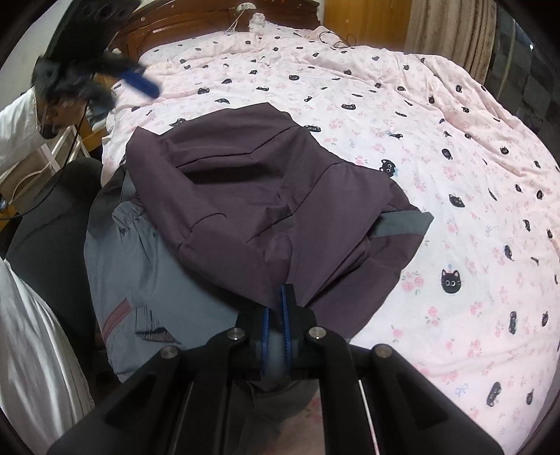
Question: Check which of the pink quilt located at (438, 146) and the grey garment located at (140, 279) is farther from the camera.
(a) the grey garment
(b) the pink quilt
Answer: b

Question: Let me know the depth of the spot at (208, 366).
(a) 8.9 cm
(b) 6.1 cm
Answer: b

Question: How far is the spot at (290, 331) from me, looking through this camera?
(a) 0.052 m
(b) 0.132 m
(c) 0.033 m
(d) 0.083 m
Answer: d

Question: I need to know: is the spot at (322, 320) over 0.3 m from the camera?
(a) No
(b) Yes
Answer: a

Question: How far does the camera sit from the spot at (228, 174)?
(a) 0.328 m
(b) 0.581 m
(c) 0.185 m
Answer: c

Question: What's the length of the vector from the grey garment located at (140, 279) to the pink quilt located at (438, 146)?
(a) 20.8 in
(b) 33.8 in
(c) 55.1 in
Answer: a

